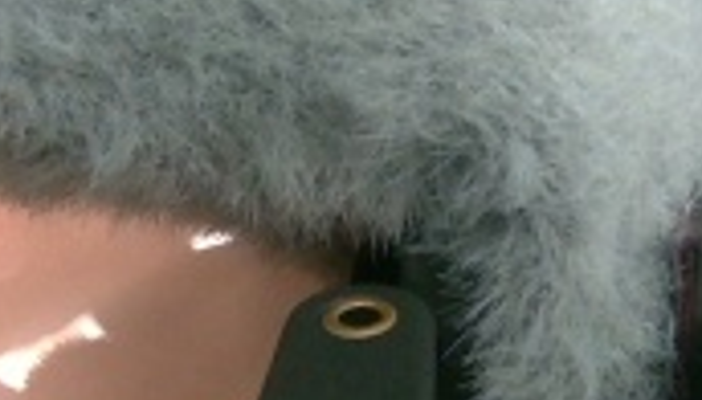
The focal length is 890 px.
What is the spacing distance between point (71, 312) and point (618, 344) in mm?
211

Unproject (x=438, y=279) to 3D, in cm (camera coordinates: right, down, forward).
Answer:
(0.8, 0.7, 8.3)

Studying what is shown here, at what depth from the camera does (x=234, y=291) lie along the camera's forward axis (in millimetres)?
272

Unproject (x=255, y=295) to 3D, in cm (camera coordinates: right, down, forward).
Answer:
(-2.7, 2.8, 27.3)

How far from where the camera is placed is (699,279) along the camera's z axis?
0.255 feet

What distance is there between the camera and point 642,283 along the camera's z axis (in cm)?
8.0

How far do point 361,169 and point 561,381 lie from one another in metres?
0.03

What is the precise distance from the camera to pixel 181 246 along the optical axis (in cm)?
27.6

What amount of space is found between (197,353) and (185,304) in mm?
15

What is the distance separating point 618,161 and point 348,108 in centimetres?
2.5

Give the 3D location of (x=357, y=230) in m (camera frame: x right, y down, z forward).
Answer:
(0.001, 0.003, 0.088)

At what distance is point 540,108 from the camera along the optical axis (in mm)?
78

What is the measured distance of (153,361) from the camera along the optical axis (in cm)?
26.1

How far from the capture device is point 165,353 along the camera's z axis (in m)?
0.26

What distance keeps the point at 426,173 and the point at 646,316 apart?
0.97 inches

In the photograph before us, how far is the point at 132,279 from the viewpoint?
0.887 feet

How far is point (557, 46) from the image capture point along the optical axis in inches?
3.13
